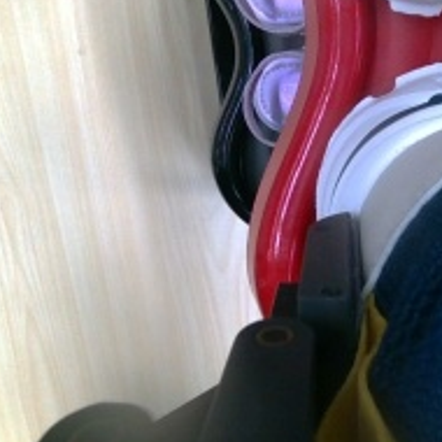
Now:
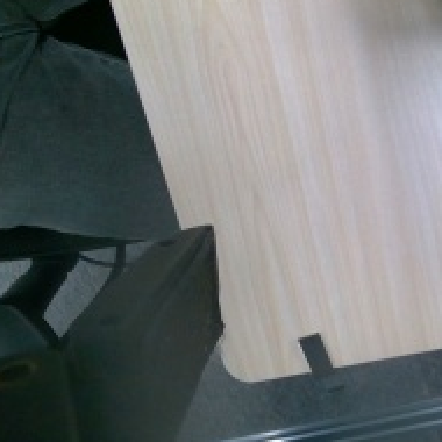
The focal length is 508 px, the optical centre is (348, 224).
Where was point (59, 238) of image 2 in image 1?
out of view
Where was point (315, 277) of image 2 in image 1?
[88, 387]
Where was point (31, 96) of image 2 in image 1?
out of view
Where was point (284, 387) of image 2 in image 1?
out of view
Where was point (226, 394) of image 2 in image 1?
out of view
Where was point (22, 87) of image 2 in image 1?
out of view
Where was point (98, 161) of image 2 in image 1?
out of view
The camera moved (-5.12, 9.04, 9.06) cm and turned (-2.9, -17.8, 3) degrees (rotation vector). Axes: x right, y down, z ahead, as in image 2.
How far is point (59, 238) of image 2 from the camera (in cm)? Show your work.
Same point in image 1: out of view, so can't triangulate
Depth by eye ≈ 58.1 cm
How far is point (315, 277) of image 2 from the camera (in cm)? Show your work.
Same point in image 1: (88, 387)
Lens distortion: small
Corrected for the turn = (88, 387) rotated by (2.9, 17.8, -3) degrees = (274, 353)
Parallax in y = 353 - 277 = 76 px
Pixels from centre = 353 - 224 = 129 px
Depth = (focal length · move down - pixels from centre · move ahead) / parallax = (508 · 9.04 - 129 · 9.06) / 76 = (4592.32 - 1168.74) / 76 = 3423.58 / 76 = 45.0 cm
